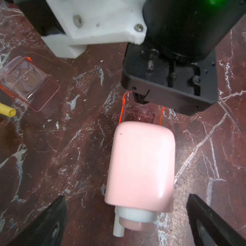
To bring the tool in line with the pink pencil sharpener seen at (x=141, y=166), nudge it right.
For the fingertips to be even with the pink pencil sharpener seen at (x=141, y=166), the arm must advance 1.9 centimetres.
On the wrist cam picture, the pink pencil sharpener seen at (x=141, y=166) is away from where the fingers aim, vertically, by 1.1 centimetres up.
